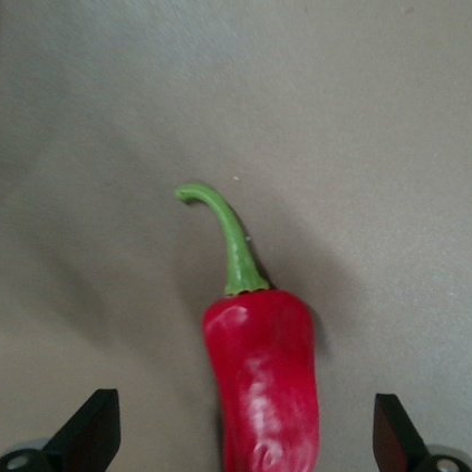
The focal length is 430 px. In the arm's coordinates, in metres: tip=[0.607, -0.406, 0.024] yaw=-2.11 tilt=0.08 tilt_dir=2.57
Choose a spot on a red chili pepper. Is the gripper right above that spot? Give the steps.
Red chili pepper: at (261, 406)
Where the gripper would land: (247, 418)
Error right in the image ≈ 0.006 m
Error up in the image ≈ 0.008 m
Image right, in the arm's axes = (cos(yaw), sin(yaw)) = (cos(-2.11), sin(-2.11)) = (-0.513, -0.858)
Image up, in the arm's axes = (-sin(yaw), cos(yaw)) = (0.858, -0.513)
Move = error right × image right + error up × image up = 0.006 × (-0.513, -0.858) + 0.008 × (0.858, -0.513) = (0.004, -0.009) m
New position = tip + move = (0.607, -0.406) + (0.004, -0.009) = (0.611, -0.415) m
Length of the move = √(0.004² + (-0.009)²) = 0.010 m
Lined up (within 0.02 m)? 0.010 < 0.02, so yes
